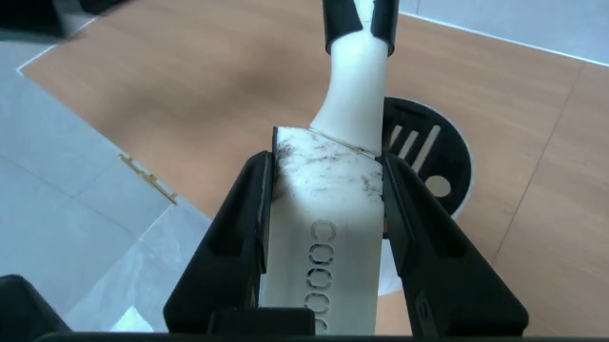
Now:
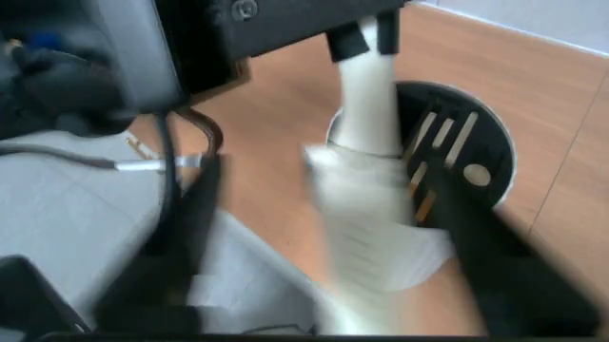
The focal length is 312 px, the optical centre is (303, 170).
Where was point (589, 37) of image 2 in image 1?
[560, 42]
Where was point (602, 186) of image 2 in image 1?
[575, 186]
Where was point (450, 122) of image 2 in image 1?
[415, 134]
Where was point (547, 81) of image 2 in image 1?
[522, 85]
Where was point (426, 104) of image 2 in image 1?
[393, 119]
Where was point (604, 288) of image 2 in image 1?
[576, 285]
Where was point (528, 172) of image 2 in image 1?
[504, 175]
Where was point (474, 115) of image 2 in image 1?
[437, 128]
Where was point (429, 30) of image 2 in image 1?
[409, 39]
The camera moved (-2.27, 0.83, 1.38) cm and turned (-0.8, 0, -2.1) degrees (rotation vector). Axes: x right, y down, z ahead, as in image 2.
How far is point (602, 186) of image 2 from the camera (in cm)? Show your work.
In image 1: (575, 186)
Lens distortion: small
Corrected for the turn = (575, 186) rotated by (0.8, 0, 2.1) degrees = (574, 192)
Disparity in x = 574 - 602 = -28 px
Pixels from centre = 574 - 303 = 271 px
Depth = (focal length * move right - pixels from centre * move ahead) / disparity = (312 * (-2.27) - 271 * 1.38) / (-28) = (-708.24 - 373.98) / (-28) = -1082.22 / (-28) = 38.7 cm
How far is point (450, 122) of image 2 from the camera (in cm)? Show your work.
In image 1: (415, 134)
Lens distortion: small
Corrected for the turn = (415, 134) rotated by (0.8, 0, 2.1) degrees = (417, 134)
Disparity in x = 417 - 450 = -33 px
Pixels from centre = 417 - 303 = 114 px
Depth = (focal length * move right - pixels from centre * move ahead) / disparity = (312 * (-2.27) - 114 * 1.38) / (-33) = (-708.24 - 157.32) / (-33) = -865.56 / (-33) = 26.2 cm
